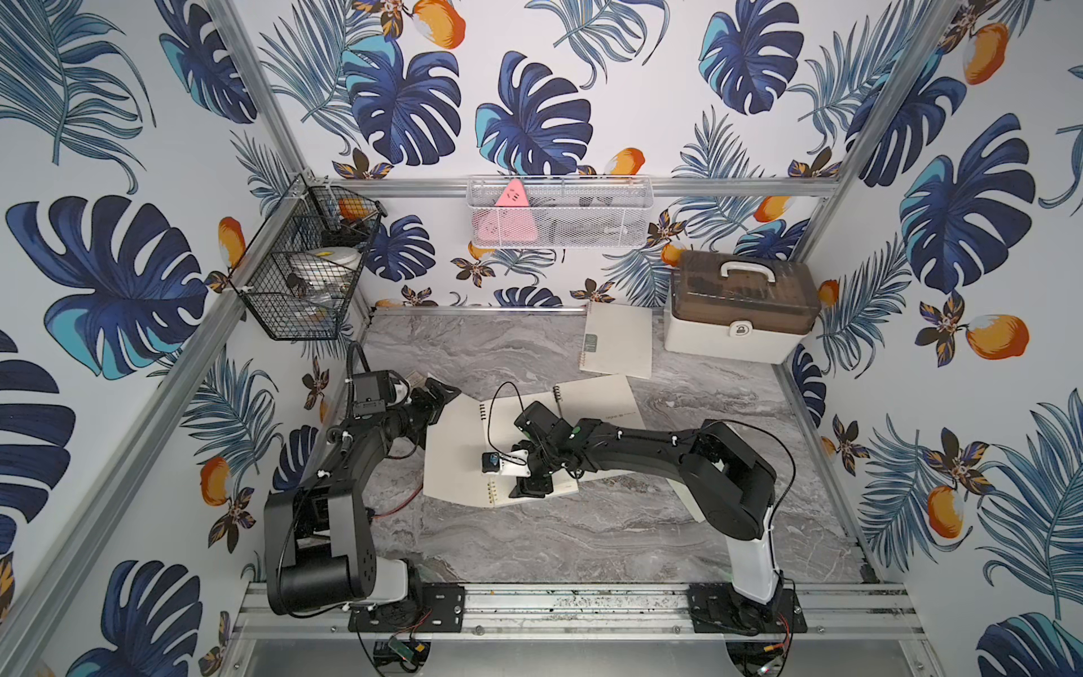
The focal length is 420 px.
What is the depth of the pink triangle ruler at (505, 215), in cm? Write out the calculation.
Actual size ≈ 11.4 cm
Opposite edges: (505, 188), (505, 242)
Apparent size = 242 − 188 = 54 px
Distance = focal length × actual size ÷ apparent size = 420 × 11.4 ÷ 54 = 88.7 cm
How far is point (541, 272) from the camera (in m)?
1.183
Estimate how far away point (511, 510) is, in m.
0.875
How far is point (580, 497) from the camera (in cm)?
89.5
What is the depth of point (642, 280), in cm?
120.2
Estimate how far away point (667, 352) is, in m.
1.140
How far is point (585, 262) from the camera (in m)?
1.145
